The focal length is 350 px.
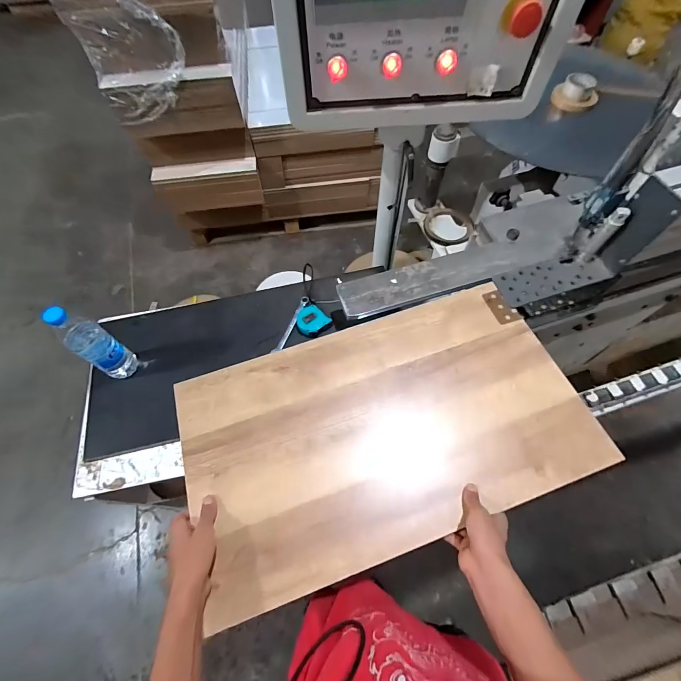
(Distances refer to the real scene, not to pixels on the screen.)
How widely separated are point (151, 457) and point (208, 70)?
1.282m

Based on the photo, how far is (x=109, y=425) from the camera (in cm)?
70.1

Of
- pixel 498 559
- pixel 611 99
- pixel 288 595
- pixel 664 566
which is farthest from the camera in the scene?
pixel 664 566

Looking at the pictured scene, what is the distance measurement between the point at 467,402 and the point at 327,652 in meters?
0.418

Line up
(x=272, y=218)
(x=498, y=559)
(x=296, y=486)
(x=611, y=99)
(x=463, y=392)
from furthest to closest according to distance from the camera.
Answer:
1. (x=272, y=218)
2. (x=611, y=99)
3. (x=463, y=392)
4. (x=296, y=486)
5. (x=498, y=559)

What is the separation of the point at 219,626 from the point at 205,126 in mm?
1580

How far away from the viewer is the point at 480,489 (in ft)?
1.825

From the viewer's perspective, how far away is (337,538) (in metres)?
0.535

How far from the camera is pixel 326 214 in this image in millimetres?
1924

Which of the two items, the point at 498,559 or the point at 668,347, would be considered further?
the point at 668,347

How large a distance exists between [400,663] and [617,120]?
1429mm

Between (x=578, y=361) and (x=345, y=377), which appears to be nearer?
(x=345, y=377)

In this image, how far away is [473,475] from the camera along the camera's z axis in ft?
1.862

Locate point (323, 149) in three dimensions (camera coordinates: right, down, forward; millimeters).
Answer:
(-80, -910, 1661)

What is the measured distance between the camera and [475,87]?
536mm

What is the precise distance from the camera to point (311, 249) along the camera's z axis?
1998 mm

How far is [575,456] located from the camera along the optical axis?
576 mm

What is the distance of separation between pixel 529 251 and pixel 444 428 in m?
0.504

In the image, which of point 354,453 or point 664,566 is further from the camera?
point 664,566

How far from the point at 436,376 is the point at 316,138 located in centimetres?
141.8

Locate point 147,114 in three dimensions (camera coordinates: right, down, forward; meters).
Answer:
(-0.715, -0.840, 1.291)

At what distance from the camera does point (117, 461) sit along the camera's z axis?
2.258ft

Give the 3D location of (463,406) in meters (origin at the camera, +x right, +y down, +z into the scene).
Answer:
(0.220, 0.119, 0.622)
